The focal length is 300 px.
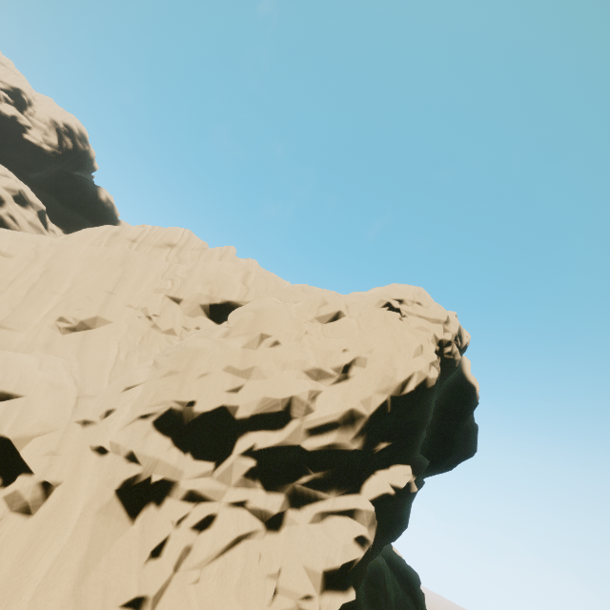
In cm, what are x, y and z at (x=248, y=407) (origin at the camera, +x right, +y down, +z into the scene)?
(-212, 384, 1142)

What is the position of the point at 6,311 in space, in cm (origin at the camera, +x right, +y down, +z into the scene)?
(-1444, 30, 1473)

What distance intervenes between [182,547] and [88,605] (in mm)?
2570

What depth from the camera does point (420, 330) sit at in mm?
16172

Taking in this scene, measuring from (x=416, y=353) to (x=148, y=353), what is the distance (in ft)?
44.7

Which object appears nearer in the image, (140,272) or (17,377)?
(17,377)

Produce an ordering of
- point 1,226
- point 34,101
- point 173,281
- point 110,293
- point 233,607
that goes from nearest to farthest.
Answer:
1. point 233,607
2. point 110,293
3. point 173,281
4. point 1,226
5. point 34,101

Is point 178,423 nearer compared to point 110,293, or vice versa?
point 178,423

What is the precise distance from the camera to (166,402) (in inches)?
437

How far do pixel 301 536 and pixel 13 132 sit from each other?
89.9m

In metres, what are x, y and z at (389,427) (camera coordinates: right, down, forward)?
(3.46, 5.02, 12.51)

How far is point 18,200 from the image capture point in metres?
54.3

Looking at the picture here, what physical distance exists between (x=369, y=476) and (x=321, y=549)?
2.96 m

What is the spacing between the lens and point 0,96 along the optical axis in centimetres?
6109

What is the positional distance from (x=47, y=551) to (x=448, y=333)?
725 inches

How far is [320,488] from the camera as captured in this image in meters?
11.3

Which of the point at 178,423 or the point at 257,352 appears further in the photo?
the point at 257,352

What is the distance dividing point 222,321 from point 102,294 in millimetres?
7529

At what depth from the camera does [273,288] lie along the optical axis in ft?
72.3

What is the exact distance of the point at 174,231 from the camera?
30.2m

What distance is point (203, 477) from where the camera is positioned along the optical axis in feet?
35.2

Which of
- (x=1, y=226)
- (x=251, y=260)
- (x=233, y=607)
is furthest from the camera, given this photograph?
(x=1, y=226)

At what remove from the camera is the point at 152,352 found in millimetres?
16484
